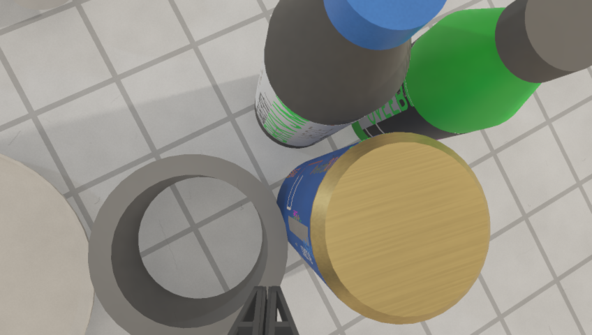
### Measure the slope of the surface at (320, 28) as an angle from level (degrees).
65

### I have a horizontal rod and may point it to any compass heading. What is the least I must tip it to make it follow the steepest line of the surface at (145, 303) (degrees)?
90

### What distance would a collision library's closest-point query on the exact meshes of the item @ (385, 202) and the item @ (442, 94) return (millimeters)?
18

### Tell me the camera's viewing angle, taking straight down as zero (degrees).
9

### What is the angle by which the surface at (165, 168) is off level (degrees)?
0

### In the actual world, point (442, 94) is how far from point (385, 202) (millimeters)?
56

